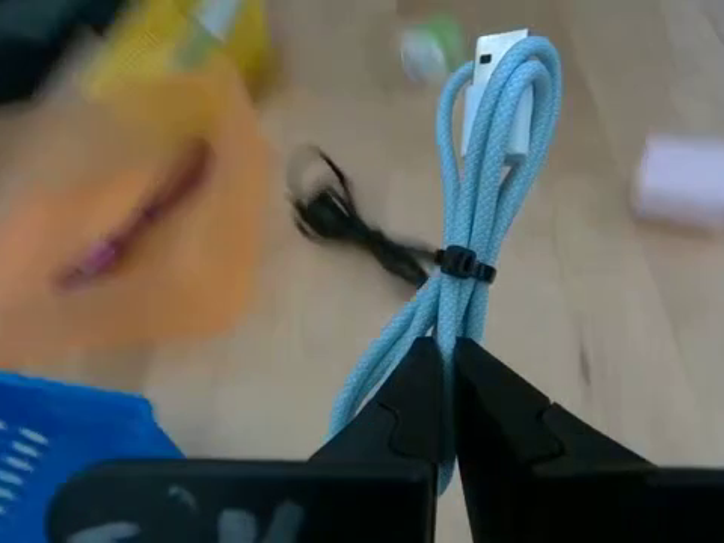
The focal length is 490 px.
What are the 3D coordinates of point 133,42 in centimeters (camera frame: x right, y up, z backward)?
(-20.3, 20.4, -44.3)

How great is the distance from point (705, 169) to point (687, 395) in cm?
11.7

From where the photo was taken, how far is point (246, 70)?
435mm

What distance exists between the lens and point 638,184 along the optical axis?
249 mm

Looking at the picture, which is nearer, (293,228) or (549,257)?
(549,257)

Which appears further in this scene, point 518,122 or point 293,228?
point 293,228

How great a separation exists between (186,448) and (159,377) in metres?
0.05

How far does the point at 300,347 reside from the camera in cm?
26.5

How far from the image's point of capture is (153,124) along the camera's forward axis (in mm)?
382

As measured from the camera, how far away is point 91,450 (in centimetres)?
25.5

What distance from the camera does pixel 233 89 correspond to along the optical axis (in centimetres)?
35.3

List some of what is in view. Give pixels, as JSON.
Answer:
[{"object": "light-blue braided cable", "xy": [478, 196]}]

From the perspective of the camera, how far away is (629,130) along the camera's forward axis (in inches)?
11.87

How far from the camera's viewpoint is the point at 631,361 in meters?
0.22

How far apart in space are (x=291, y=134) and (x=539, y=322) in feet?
0.80

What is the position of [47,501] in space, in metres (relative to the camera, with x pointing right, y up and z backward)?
(-0.155, -0.113, -0.244)

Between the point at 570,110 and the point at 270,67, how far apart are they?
0.890ft

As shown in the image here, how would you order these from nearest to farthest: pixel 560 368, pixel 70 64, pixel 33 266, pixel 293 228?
pixel 560 368, pixel 293 228, pixel 33 266, pixel 70 64
